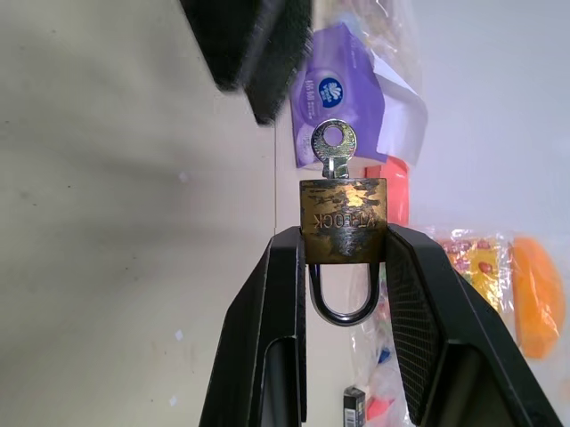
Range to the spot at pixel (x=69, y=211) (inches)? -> I'd say 6.0 inches.
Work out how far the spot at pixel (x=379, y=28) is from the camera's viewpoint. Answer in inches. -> The camera is 16.5 inches from the spot at pixel (x=379, y=28).
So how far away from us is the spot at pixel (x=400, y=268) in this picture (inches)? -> Depth: 3.2 inches.
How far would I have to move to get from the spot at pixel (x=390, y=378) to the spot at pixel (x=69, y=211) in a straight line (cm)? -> They're about 40.8 centimeters apart.
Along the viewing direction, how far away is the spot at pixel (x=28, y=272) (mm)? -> Its depth is about 135 millimeters.
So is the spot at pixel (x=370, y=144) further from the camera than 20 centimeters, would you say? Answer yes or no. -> yes
